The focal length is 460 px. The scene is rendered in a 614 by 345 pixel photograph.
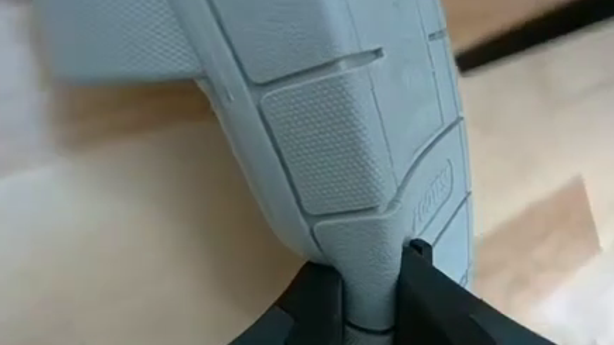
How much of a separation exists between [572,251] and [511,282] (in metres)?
0.054

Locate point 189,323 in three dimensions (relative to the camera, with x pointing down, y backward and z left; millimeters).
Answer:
(48, -144, 37)

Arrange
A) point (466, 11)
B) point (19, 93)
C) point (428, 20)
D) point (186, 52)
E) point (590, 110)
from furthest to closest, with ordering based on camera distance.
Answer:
point (590, 110) > point (466, 11) > point (19, 93) > point (428, 20) > point (186, 52)

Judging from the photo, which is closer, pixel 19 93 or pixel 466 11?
pixel 19 93

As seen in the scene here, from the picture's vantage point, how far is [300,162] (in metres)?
0.077

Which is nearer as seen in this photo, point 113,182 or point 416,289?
point 416,289

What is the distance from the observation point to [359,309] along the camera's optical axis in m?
0.085

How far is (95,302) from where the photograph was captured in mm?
133

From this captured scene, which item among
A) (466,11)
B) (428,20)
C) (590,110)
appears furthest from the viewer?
(590,110)

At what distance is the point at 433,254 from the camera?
0.331 feet

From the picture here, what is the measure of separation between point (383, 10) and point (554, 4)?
0.224 metres

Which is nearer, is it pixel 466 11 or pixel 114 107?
pixel 114 107

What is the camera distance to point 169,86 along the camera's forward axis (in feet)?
0.492

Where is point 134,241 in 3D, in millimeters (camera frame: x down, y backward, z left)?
(21, -140, 52)

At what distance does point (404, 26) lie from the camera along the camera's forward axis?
0.309 feet

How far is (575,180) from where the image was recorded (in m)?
0.252

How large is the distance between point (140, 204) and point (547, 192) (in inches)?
8.06

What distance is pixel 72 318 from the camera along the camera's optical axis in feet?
0.426

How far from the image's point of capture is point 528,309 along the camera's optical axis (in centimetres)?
22.2

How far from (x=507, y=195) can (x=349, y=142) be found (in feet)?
0.577

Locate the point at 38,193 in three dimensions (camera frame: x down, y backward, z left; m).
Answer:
(0.006, -0.130, 0.075)

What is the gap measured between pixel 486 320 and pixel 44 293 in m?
0.117
